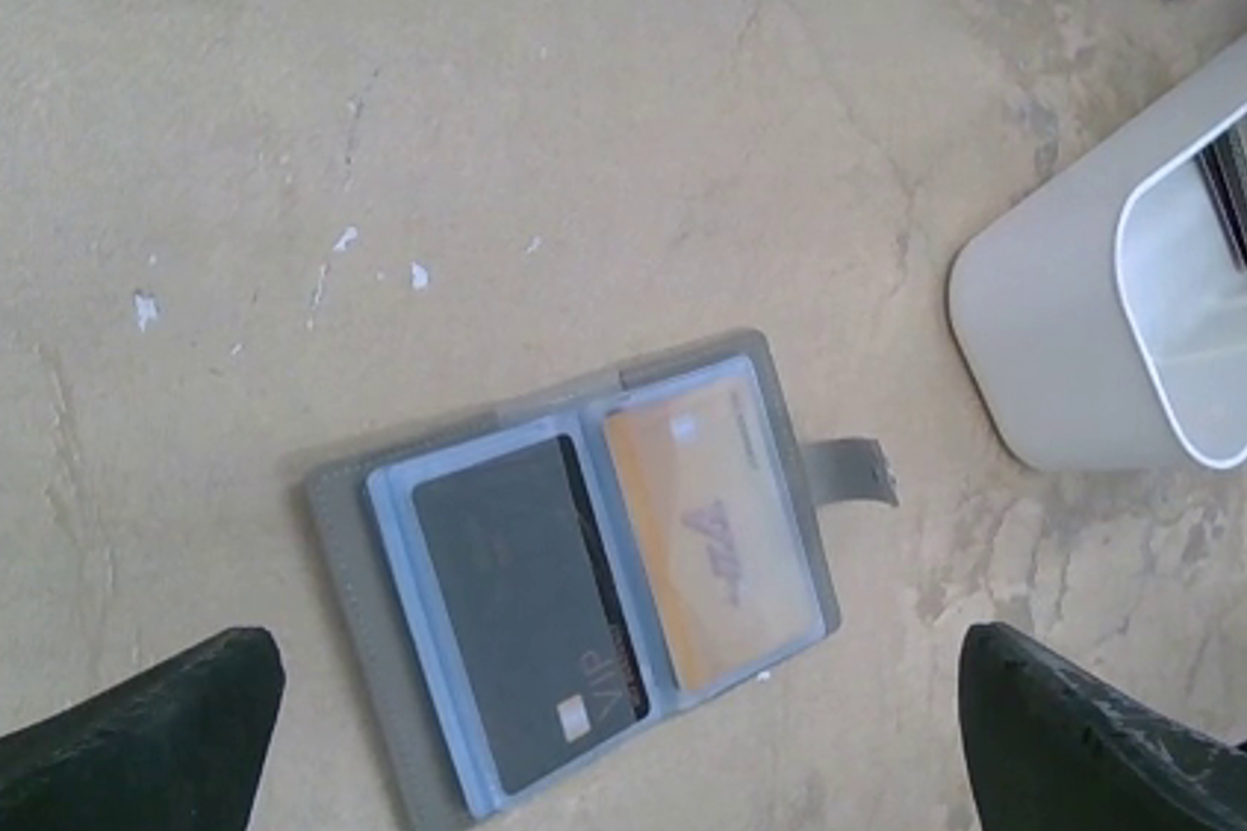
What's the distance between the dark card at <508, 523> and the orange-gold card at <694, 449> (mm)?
66 mm.
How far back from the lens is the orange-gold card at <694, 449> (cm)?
34.6 cm.
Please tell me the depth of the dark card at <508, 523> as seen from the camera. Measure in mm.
308 mm.
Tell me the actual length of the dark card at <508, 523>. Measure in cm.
8.4 cm.
